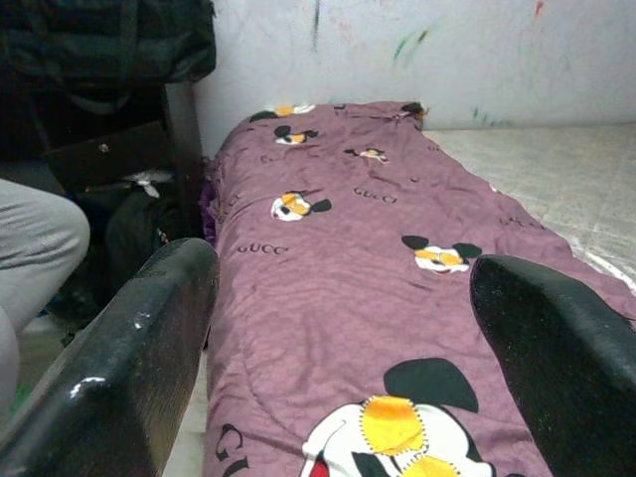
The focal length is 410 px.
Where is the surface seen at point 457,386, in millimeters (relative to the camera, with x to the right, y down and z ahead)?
(166, 180, 481)

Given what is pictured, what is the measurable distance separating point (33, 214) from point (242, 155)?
1.771 ft

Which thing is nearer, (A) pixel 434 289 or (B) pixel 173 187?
(A) pixel 434 289

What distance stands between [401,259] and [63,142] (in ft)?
2.764

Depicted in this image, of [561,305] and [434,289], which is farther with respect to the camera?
[434,289]

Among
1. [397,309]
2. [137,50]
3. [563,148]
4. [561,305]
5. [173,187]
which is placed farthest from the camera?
[563,148]

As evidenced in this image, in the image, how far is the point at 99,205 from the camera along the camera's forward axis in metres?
0.980

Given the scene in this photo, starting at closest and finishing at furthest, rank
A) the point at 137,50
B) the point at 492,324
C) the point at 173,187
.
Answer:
the point at 492,324, the point at 137,50, the point at 173,187

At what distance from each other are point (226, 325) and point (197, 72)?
2.085ft

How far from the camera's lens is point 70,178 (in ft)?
3.226

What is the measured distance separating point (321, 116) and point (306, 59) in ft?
0.621

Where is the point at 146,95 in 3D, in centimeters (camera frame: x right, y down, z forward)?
(-40.5, -32.8, 94.6)

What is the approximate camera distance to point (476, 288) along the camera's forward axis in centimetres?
9.9

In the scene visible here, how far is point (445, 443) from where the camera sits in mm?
412

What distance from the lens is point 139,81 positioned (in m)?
0.883

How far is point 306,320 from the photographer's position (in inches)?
23.13

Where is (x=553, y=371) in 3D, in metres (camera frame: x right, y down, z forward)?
(0.040, 0.023, 0.069)

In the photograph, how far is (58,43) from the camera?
0.829m

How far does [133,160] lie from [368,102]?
2.566 feet

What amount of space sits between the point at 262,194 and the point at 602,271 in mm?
689

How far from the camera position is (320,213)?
85.9cm

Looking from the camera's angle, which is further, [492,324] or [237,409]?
[237,409]

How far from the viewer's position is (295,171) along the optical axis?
1.014 meters
